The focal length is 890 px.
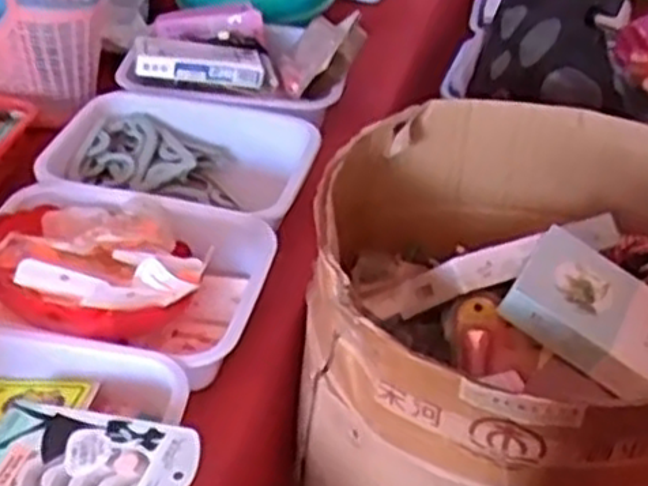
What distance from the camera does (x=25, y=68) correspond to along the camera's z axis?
3.678 feet

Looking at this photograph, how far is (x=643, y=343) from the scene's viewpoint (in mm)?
762

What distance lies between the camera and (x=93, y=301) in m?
0.751

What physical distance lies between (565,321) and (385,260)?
285 mm

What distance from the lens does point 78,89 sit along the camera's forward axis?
1.149 metres

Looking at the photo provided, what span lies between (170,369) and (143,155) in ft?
1.239

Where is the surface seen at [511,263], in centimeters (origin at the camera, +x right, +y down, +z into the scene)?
(17.6, 2.0, 84.2)

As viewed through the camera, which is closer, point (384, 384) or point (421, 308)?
point (384, 384)

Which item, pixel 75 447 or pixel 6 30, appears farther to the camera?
pixel 6 30

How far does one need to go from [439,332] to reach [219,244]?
0.795ft

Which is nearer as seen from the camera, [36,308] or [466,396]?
[466,396]

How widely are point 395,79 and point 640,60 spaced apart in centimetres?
40.7

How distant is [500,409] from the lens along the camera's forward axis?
0.637m

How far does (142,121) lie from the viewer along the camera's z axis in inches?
43.63

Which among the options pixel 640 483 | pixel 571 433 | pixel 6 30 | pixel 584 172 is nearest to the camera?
pixel 571 433

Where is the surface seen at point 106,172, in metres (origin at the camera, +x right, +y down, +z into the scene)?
(-0.254, -0.082, 1.042)

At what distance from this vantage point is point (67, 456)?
0.672 metres

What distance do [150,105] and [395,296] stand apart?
422 mm

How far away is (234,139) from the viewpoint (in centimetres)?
110.4

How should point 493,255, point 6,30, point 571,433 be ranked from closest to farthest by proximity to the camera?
1. point 571,433
2. point 493,255
3. point 6,30

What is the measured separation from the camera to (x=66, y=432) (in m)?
0.697

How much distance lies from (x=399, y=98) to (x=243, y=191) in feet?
1.624

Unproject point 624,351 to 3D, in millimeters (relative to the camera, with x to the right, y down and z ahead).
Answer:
(251, 92, 744)
